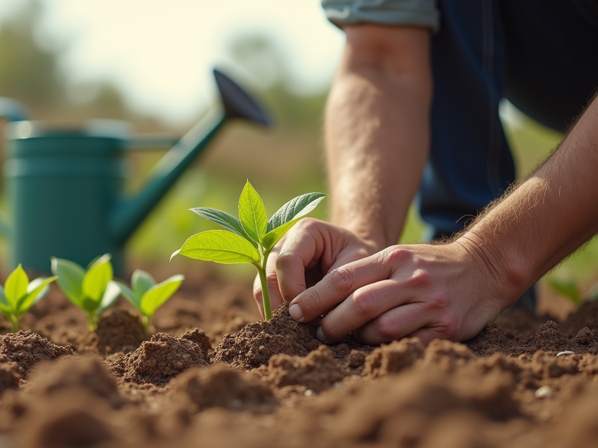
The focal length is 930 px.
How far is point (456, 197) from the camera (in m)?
1.083
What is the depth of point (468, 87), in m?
1.029
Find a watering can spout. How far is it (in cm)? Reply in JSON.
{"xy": [185, 154], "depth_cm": 110.8}
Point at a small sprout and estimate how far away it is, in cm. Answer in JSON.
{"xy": [248, 233], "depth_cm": 70.3}
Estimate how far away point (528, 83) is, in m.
1.113
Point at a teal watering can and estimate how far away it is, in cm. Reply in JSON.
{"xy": [81, 179], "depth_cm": 110.4}
